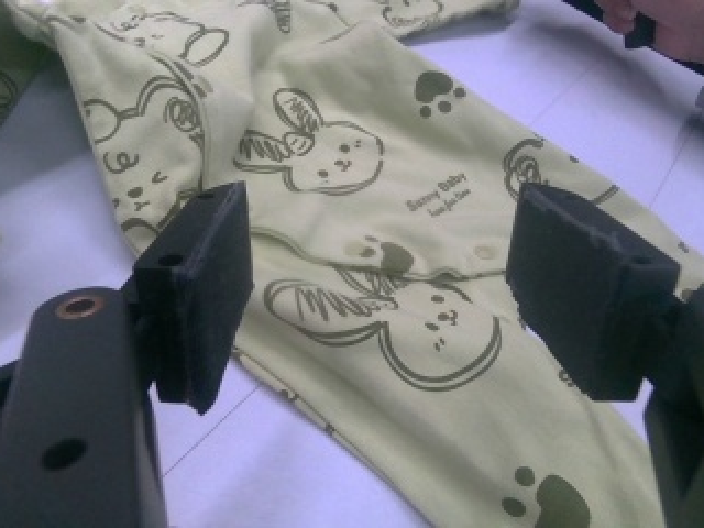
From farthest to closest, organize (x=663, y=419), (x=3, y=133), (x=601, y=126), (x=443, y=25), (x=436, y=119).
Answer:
(x=443, y=25)
(x=601, y=126)
(x=436, y=119)
(x=3, y=133)
(x=663, y=419)

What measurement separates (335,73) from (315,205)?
10.5cm

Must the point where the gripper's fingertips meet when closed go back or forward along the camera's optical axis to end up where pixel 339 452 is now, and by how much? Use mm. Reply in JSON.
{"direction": "forward", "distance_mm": 65}

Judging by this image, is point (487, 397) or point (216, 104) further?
point (216, 104)

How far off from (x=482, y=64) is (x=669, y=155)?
0.150 m

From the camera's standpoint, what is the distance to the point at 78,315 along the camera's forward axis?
73 mm

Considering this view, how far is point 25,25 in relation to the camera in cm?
20.1

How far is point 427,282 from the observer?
0.222 metres

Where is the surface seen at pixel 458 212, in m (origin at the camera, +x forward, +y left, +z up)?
(0.259, -0.058, 0.028)

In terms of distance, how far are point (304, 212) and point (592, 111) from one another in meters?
0.255

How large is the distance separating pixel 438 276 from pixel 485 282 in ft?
0.074

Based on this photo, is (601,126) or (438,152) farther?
(601,126)

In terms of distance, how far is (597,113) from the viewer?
0.355 meters

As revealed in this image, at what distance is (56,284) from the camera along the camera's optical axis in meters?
0.183

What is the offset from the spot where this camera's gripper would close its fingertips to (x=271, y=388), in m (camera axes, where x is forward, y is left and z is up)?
(0.072, 0.034, -0.051)

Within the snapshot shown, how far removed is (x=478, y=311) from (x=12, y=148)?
8.79 inches

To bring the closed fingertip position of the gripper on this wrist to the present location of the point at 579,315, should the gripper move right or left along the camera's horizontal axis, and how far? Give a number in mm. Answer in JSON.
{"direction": "right", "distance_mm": 40}

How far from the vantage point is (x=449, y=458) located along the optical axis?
0.178 metres

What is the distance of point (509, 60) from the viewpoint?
37.3 centimetres

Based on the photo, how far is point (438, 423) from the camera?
0.184 m

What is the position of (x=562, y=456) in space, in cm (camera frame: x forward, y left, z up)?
(18.8, -8.3, -7.6)

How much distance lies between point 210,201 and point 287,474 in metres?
0.106

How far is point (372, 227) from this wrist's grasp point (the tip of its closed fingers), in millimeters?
130

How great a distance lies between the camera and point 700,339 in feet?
0.235

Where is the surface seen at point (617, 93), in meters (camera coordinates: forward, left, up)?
(0.380, -0.212, 0.136)

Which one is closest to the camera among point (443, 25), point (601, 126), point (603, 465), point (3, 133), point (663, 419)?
point (663, 419)

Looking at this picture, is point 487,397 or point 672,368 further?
point 487,397
